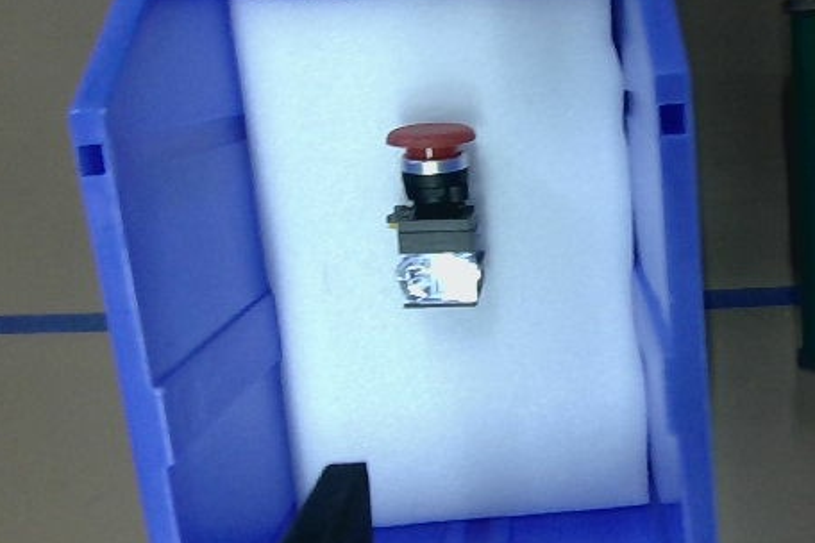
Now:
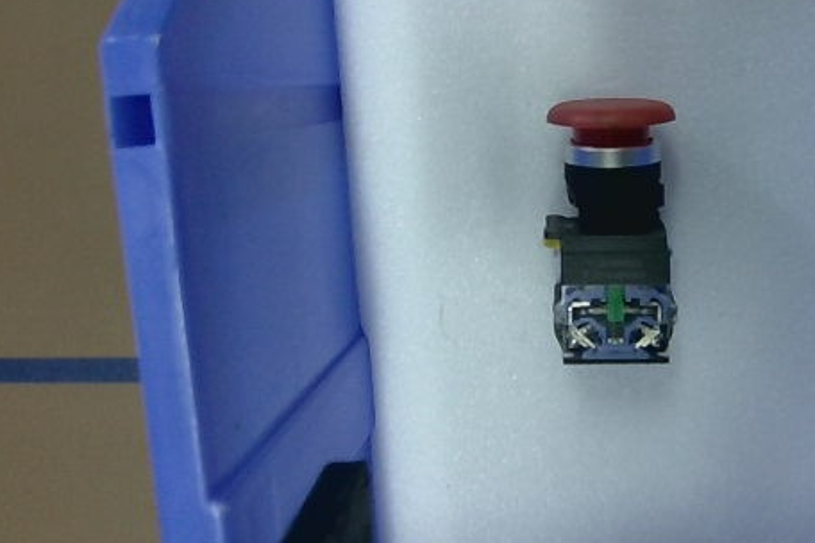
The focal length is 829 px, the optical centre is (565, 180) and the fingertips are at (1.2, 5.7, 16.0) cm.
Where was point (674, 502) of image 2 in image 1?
[499, 406]
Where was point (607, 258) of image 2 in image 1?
[430, 236]
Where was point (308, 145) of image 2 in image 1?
[220, 160]
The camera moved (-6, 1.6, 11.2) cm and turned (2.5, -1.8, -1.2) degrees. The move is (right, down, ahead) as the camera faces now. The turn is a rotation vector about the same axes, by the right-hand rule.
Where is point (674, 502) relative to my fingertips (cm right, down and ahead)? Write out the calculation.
In image 1: (499, 406)
Lens distortion: small
Without the rotation = (499, 406) rotated by (-2.5, 1.8, 1.2) degrees = (519, 444)
Disparity in x = 519 - 674 = -155 px
Pixels from centre = 519 - 565 = -46 px
Depth = (focal length * move right - pixels from centre * move ahead) / disparity = (829 * (-6) - (-46) * 11.2) / (-155) = (-4974 - (-515.2)) / (-155) = -4458.8 / (-155) = 28.8 cm
Right of the camera = (x - centre x) * depth / focal length = (674 - 565) * 28.8 / 829 = 3.8 cm
Down from the camera = (y - centre y) * depth / focal length = (502 - 180) * 28.8 / 829 = 11.2 cm
Offset = (right, down, depth) - fingertips = (3.8, 11.2, 28.8) - (1.2, 5.7, 16.0) = (2.6, 5.5, 12.8) cm
Would closing now pinch that exact spot? no
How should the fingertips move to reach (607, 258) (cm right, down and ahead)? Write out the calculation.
In image 1: (430, 236)
Lens distortion: small
Without the rotation = (430, 236) rotated by (-2.5, 1.8, 1.2) degrees = (455, 270)
Disparity in x = 455 - 607 = -152 px
Pixels from centre = 455 - 565 = -110 px
Depth = (focal length * move right - pixels from centre * move ahead) / disparity = (829 * (-6) - (-110) * 11.2) / (-152) = (-4974 - (-1232)) / (-152) = -3742 / (-152) = 24.6 cm
Right of the camera = (x - centre x) * depth / focal length = (607 - 565) * 24.6 / 829 = 1.2 cm
Down from the camera = (y - centre y) * depth / focal length = (258 - 180) * 24.6 / 829 = 2.3 cm
Offset = (right, down, depth) - fingertips = (1.2, 2.3, 24.6) - (1.2, 5.7, 16.0) = (0.0, -3.4, 8.6) cm
Would closing now pinch that exact spot? no
